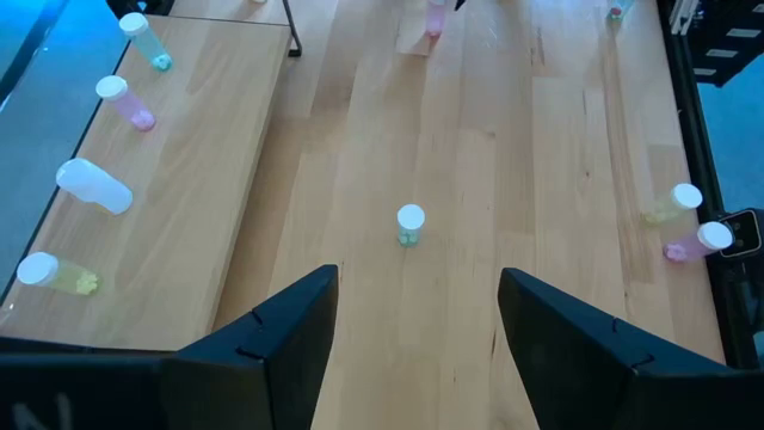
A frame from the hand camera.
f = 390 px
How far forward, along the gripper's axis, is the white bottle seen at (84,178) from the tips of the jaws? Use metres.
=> 0.238 metres
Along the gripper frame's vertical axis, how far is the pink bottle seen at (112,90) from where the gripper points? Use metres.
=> up by 0.046 metres
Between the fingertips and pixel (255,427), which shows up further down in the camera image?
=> pixel (255,427)
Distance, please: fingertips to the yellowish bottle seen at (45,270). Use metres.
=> 0.351 metres
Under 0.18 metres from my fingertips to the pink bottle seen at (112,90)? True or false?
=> false
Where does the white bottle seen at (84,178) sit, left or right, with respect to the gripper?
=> left
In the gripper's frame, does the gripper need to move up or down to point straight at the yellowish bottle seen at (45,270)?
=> down
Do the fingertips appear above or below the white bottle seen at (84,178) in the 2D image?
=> below
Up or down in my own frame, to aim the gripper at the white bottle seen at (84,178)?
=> down
